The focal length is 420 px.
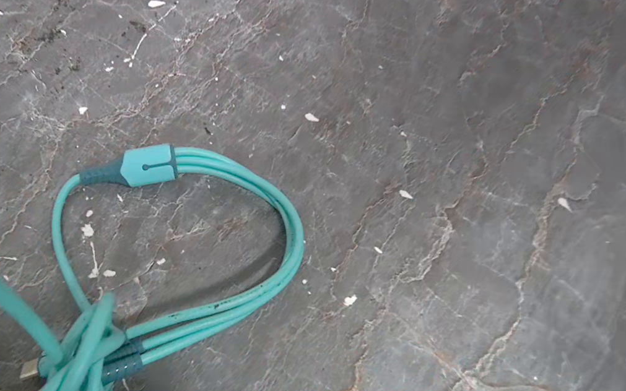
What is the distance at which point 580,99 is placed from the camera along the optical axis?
10.95 inches

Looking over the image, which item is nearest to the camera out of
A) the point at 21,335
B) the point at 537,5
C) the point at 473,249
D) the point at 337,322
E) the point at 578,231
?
the point at 21,335

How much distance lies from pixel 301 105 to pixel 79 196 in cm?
11.6

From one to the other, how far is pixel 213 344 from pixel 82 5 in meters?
0.182

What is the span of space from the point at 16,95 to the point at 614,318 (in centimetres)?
28.3

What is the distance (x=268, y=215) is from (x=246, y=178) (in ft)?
0.059

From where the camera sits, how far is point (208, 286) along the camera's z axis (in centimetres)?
16.0

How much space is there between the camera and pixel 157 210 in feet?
0.554

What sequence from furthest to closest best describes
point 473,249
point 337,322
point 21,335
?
point 473,249 > point 337,322 > point 21,335

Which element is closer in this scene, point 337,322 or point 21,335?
point 21,335

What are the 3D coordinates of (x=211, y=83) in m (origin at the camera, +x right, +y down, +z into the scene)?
(-0.053, -0.052, 0.210)

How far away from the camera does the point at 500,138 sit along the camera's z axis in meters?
0.247

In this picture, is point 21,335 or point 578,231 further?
point 578,231

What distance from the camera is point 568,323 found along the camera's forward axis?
20.3cm

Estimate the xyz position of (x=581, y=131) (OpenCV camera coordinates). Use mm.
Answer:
(134, -28, 265)

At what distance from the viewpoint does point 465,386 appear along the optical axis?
174 mm

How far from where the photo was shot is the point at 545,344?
19.5 centimetres

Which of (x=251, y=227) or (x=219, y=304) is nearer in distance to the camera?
(x=219, y=304)

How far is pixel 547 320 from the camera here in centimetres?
20.1

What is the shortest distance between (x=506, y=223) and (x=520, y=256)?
16 mm

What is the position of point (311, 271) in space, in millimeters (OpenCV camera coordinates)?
(-2, 30, 178)

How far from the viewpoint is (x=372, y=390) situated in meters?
0.162

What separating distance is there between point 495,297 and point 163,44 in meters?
0.193
